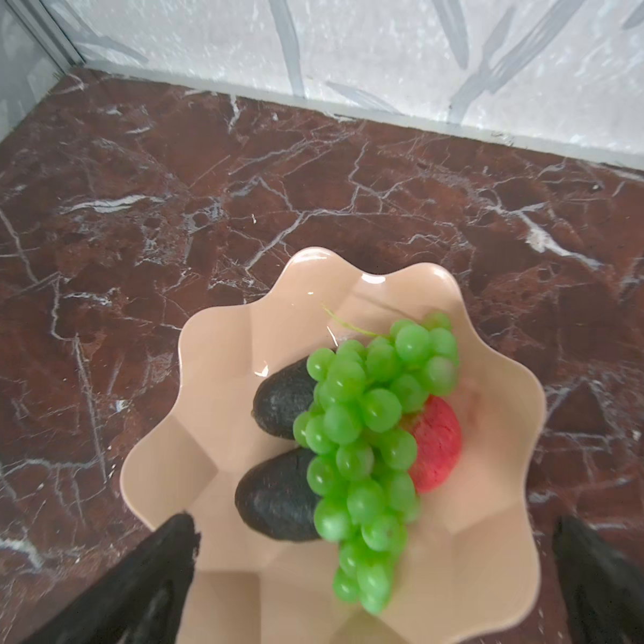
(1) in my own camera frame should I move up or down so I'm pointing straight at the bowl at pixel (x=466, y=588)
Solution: To point straight at the bowl, the robot's hand shifts in its camera picture down.
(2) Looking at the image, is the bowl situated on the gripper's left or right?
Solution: From the hand's current position, the bowl is to the right.
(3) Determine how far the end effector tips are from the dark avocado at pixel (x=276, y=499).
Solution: Measured from the fingertips, the dark avocado at pixel (x=276, y=499) is 5.6 inches away.
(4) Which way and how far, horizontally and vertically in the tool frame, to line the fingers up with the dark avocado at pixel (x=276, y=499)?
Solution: The in-plane displacement from the gripper axis to the dark avocado at pixel (x=276, y=499) amounts to 2.1 inches to the left and 3.8 inches down.
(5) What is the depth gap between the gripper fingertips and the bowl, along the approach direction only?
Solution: Counting only the direction the gripper points, the bowl is ahead of the jaw tips by 2.1 inches.
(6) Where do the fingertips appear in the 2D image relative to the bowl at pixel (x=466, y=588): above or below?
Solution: The fingertips appear above the bowl at pixel (x=466, y=588) in the 2D image.
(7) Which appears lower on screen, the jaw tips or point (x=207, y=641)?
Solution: In the photo, point (x=207, y=641) appears lower than the jaw tips.
